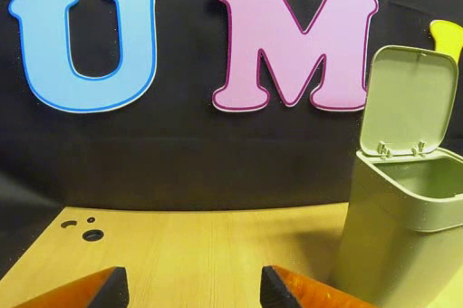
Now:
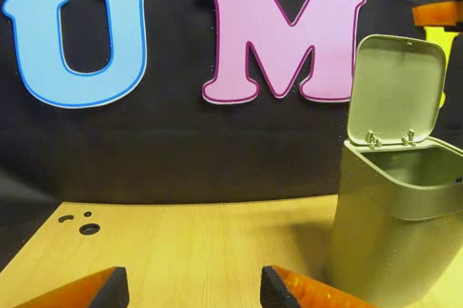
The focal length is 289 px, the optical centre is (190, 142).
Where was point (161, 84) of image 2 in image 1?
[170, 90]
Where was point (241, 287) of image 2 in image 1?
[246, 294]
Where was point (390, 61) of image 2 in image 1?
[404, 72]
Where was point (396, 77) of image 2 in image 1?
[409, 88]
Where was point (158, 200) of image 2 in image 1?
[163, 207]
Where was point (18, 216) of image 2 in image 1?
[20, 221]
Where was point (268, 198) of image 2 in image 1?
[274, 206]
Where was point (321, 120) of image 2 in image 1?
[330, 129]
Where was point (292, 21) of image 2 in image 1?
[304, 28]
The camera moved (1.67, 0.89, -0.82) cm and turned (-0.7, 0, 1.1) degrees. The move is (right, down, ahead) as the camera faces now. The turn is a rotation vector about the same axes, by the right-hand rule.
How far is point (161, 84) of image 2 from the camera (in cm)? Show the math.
Same point in image 1: (170, 90)
Lens distortion: too large to triangulate
Depth by eye ≈ 56.0 cm
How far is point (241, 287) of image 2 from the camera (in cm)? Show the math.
Same point in image 1: (246, 294)
Lens distortion: too large to triangulate
Depth by eye ≈ 44.6 cm
